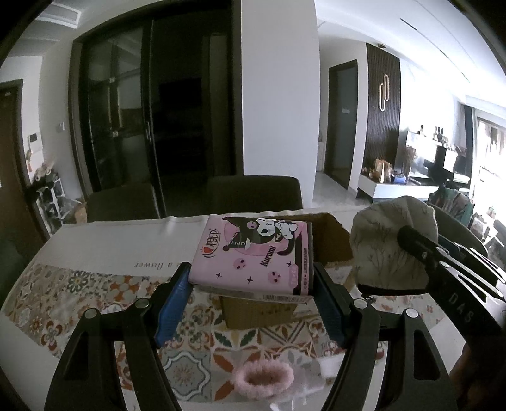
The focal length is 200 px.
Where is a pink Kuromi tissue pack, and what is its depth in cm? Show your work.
Pixel: (245, 257)
Edge pixels: (195, 253), (312, 263)
Apparent span = sqrt((312 - 195)**2 + (263 - 253)**2) = 117 px
Actual span ~ 6.7 cm
Distance = focal length * actual span / apparent span = 200 * 6.7 / 117 = 11.5 cm
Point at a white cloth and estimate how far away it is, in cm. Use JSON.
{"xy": [382, 264], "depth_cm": 12.7}
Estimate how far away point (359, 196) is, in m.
2.493
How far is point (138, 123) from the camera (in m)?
1.268
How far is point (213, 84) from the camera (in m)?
1.260
